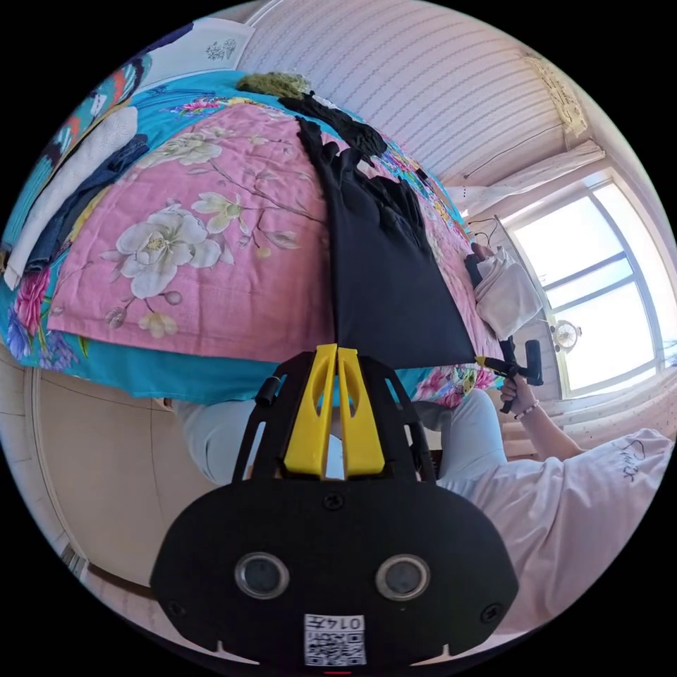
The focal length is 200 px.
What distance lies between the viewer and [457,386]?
0.677 m

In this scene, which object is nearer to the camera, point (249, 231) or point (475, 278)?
point (249, 231)

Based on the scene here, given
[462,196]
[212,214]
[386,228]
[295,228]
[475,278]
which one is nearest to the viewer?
[212,214]

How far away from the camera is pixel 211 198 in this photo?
0.235 metres

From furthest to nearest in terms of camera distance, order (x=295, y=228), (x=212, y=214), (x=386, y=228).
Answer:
(x=386, y=228)
(x=295, y=228)
(x=212, y=214)

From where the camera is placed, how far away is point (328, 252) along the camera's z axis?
0.365m

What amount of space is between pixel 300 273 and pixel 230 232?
13.6cm

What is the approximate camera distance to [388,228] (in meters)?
0.481

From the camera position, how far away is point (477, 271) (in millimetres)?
951

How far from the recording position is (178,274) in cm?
20.2

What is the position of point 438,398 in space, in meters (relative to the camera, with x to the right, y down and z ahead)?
(0.347, 0.187, 0.650)

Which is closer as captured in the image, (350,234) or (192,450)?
(192,450)

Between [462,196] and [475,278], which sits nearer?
[475,278]

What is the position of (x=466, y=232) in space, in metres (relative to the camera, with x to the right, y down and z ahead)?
(1.120, -1.016, 1.400)

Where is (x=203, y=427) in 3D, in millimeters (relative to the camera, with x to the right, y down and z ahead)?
(-208, 123, 241)

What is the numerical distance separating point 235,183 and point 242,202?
0.065m

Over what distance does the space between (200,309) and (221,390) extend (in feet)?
0.422

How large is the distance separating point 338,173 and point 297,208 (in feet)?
0.779

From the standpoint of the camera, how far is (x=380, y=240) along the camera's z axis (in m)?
0.447

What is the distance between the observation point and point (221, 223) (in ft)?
0.799

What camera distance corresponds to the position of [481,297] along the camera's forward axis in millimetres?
876

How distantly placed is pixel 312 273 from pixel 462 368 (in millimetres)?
627

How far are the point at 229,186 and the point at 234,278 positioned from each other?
0.206m
